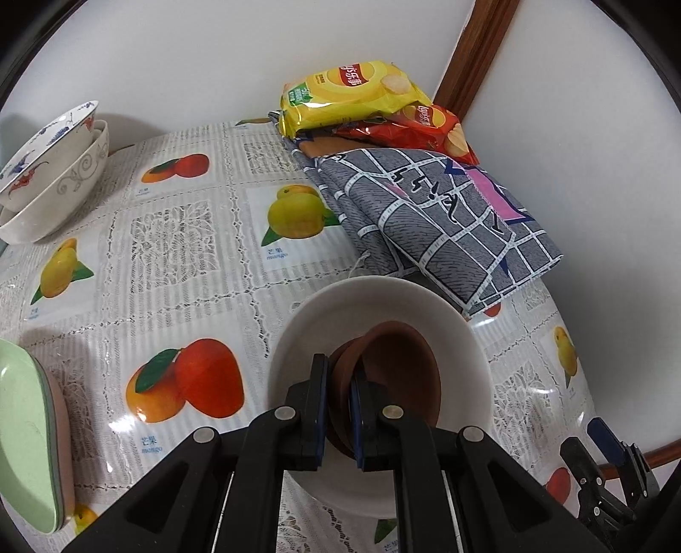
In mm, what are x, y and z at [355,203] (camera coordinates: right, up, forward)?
(15, 74, 200)

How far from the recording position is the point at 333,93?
238 mm

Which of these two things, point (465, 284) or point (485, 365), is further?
point (465, 284)

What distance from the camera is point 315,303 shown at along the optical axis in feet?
0.40

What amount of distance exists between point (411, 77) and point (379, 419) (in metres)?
0.55

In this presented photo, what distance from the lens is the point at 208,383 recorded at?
0.470ft

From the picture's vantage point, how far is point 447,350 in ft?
0.47

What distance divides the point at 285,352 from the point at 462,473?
3.35 inches

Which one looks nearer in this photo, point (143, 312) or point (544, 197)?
point (143, 312)

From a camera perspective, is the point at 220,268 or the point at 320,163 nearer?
the point at 220,268

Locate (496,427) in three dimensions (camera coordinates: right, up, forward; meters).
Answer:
(0.134, -0.109, 0.167)

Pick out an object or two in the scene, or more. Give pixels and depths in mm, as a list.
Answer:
- small brown bowl (404, 366): 135 mm
- white bowl (375, 294): 139 mm

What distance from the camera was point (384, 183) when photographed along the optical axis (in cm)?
20.9

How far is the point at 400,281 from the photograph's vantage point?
13.8 cm

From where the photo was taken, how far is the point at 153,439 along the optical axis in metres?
0.12

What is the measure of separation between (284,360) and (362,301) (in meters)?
0.05

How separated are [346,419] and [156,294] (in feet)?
0.52

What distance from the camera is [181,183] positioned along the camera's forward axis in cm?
21.9
